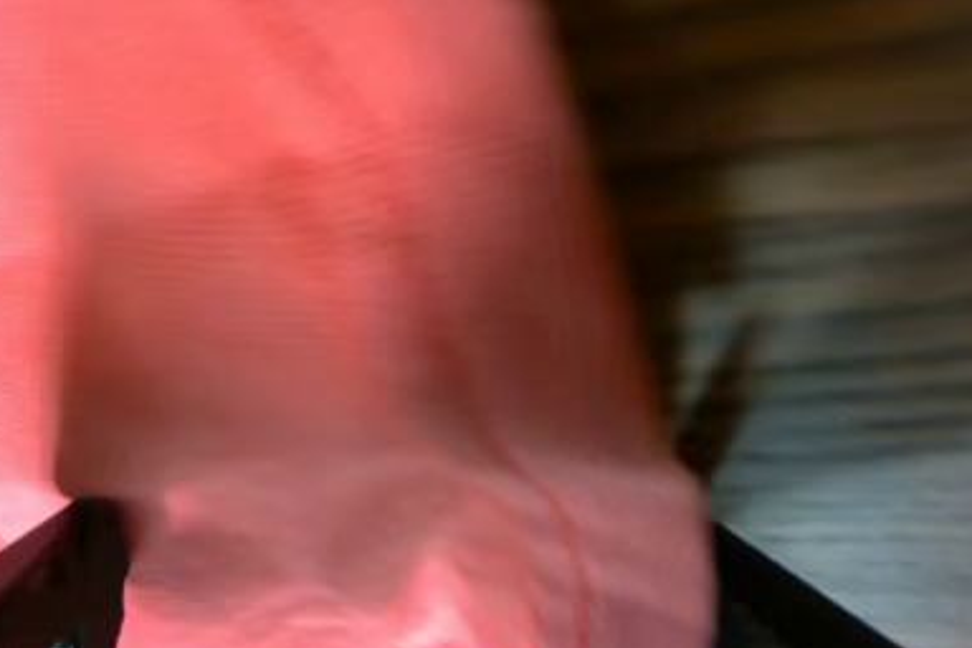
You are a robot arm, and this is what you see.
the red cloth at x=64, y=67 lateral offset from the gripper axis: left: 27 millimeters
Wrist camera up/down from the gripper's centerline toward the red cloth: up
